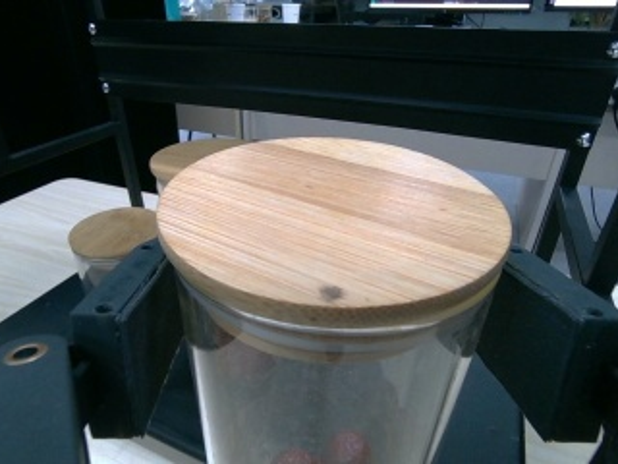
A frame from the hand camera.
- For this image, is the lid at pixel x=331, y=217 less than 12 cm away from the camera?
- Yep.
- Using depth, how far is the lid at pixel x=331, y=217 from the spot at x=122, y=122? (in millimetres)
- About 400 mm.
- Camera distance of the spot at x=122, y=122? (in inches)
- About 16.0 in.
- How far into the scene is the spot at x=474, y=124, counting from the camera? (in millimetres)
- About 282 mm.
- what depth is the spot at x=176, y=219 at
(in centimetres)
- About 6.8 cm.
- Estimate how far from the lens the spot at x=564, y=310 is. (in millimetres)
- About 70 mm.
